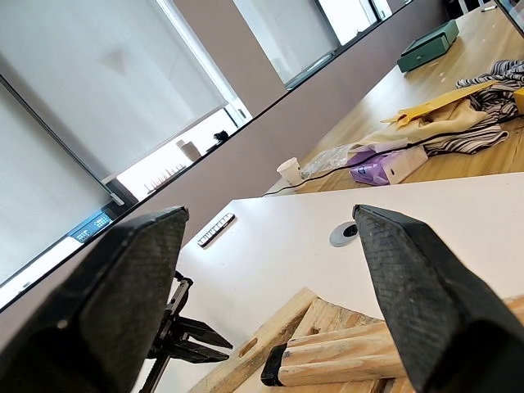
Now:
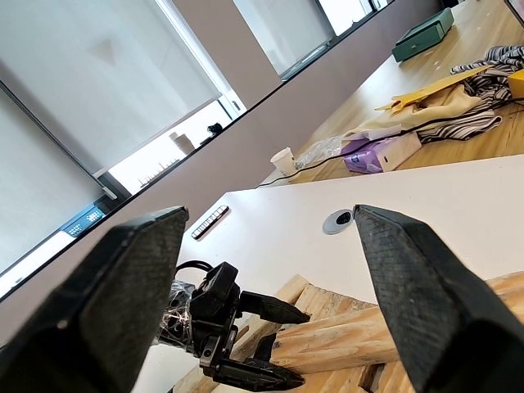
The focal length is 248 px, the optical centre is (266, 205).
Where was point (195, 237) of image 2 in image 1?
[201, 245]
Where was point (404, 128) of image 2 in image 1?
[411, 142]
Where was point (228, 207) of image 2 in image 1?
[234, 215]
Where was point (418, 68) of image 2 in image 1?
[424, 79]
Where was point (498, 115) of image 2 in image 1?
[504, 130]
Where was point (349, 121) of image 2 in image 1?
[354, 131]
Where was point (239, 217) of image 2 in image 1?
[245, 225]
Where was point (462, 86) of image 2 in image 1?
[468, 100]
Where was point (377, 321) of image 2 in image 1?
[383, 336]
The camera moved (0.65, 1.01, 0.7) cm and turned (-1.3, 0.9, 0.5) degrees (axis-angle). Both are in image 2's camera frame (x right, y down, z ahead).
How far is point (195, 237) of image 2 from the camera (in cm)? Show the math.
Match in image 1: (201, 245)
Lens distortion: small
Without the rotation = (201, 245) rotated by (1.3, -0.9, -0.5) degrees = (197, 240)
Shift in y = 240 - 237 = 3 px, too small to triangulate
Estimated depth ≈ 84.8 cm
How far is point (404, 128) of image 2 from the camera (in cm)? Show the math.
Match in image 1: (411, 142)
Lens distortion: small
Without the rotation = (411, 142) rotated by (1.3, -0.9, -0.5) degrees = (406, 135)
Shift in y = 135 - 128 = 7 px, too small to triangulate
Estimated depth ≈ 47.1 cm
